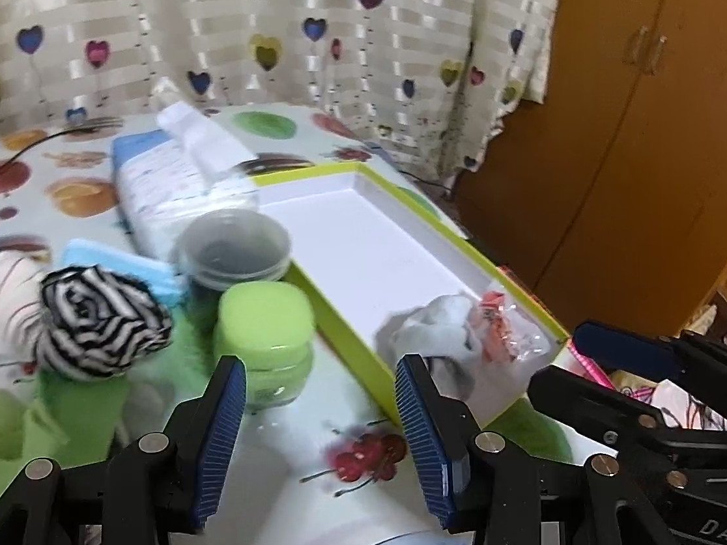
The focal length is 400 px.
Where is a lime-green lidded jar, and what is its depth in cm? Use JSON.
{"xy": [264, 334], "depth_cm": 19.2}
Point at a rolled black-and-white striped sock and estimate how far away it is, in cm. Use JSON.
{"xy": [101, 324], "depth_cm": 16.9}
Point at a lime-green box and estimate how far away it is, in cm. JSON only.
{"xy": [352, 334], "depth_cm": 23.9}
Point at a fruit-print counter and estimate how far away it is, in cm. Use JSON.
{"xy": [294, 477], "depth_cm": 19.4}
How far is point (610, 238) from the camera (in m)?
0.777
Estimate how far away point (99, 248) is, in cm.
22.8
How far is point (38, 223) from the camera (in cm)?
30.5
